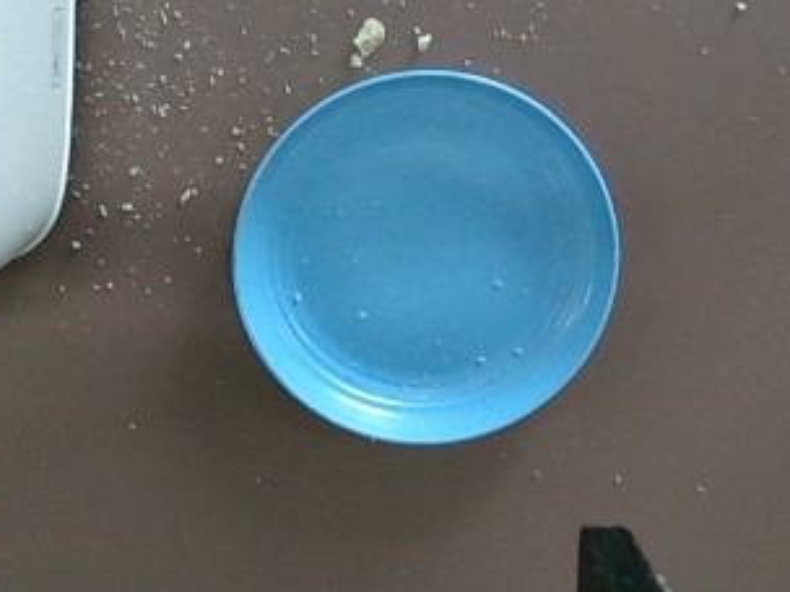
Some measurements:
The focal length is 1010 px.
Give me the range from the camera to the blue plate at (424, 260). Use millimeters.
532
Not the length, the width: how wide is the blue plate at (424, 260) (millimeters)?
196
